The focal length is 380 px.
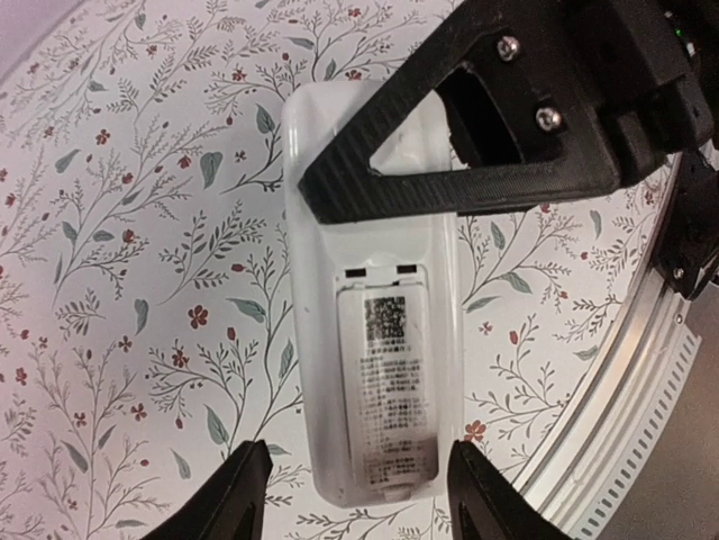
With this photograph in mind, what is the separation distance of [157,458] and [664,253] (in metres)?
0.492

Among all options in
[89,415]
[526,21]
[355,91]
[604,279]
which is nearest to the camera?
[526,21]

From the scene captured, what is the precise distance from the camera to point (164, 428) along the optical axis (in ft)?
0.825

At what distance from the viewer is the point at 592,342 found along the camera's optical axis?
286 millimetres

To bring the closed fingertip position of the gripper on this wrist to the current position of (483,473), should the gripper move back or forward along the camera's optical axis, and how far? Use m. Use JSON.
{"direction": "back", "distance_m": 0.019}

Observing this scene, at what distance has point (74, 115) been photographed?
29.7 cm

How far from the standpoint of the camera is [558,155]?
85mm

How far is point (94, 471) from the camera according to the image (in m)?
0.237

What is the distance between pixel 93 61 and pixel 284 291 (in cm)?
33.9

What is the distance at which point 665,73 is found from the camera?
6.4 cm

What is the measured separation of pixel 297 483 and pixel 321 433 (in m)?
0.191

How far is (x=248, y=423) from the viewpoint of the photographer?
258mm

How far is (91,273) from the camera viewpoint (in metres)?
0.270

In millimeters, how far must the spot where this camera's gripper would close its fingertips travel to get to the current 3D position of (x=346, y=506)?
26

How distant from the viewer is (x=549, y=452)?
0.870ft

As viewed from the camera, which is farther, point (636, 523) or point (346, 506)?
point (636, 523)

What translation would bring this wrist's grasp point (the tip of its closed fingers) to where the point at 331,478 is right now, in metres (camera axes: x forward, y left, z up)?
(0.009, 0.008, -0.011)

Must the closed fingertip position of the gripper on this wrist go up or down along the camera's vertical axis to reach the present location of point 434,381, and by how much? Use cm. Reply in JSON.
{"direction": "up", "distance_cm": 2.1}

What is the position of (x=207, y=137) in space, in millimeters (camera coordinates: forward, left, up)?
(299, 127, 108)

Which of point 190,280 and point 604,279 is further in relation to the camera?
point 604,279

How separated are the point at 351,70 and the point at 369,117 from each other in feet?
0.888

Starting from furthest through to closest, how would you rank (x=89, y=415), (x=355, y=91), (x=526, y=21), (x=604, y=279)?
(x=604, y=279), (x=89, y=415), (x=355, y=91), (x=526, y=21)

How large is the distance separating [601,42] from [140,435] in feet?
1.141

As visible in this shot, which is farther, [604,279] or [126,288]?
[604,279]

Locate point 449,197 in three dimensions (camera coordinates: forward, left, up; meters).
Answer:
(0.091, -0.023, 0.016)

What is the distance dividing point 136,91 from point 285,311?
0.855ft

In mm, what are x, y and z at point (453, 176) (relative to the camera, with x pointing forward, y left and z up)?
(90, -24, 22)
